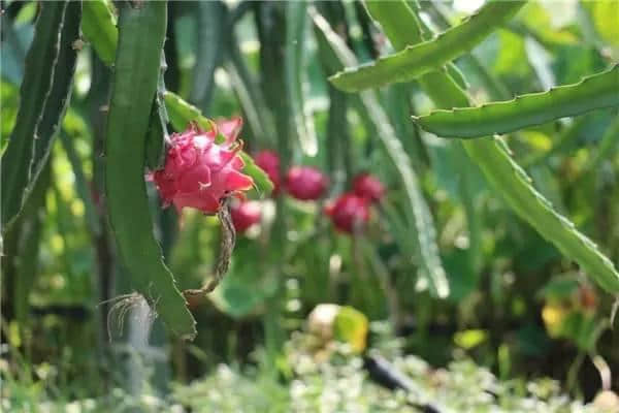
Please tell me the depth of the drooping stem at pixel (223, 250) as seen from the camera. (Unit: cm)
About 173.1 centimetres
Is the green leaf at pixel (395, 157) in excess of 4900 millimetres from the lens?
No
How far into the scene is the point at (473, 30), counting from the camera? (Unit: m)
About 1.808 metres
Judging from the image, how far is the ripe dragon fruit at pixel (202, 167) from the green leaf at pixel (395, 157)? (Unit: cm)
About 87.5 centimetres
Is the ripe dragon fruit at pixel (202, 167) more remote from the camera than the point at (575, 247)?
No
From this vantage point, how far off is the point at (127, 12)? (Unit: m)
About 1.756 metres
